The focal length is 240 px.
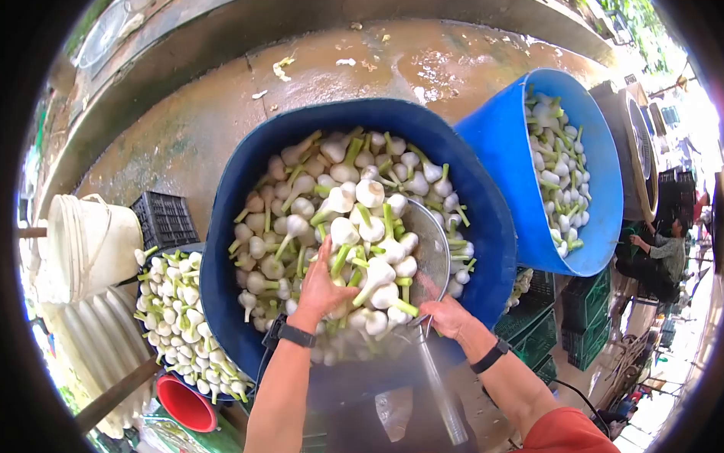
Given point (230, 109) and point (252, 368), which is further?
point (230, 109)

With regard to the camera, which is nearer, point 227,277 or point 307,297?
point 307,297

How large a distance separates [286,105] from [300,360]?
38.99 inches

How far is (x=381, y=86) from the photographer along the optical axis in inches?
37.81

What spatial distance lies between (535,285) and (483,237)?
2.946 feet

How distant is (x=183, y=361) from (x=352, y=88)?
1.318 metres

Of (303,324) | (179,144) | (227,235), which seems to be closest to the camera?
(303,324)

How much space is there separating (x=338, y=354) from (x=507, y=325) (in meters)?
0.837

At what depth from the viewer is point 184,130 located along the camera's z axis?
0.850 meters

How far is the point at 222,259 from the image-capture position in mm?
420

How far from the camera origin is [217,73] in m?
0.858

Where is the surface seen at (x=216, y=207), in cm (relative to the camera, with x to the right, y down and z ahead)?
(-24.4, -3.1, 33.7)

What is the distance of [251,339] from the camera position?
430 millimetres

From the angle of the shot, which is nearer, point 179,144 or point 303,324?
point 303,324

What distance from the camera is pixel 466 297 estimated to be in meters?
0.552

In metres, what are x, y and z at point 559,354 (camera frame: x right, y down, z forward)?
(1.699, 1.129, 1.259)

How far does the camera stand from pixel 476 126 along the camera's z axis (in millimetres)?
504

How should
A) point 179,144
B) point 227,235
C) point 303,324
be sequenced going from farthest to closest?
point 179,144 > point 227,235 > point 303,324

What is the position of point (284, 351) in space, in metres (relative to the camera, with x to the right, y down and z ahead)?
(-0.114, 0.178, 0.290)

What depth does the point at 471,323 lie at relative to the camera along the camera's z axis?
13.29 inches

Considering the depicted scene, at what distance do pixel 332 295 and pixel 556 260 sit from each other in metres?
0.452

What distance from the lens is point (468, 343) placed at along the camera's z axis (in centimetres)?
33.1

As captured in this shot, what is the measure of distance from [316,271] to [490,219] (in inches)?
14.87
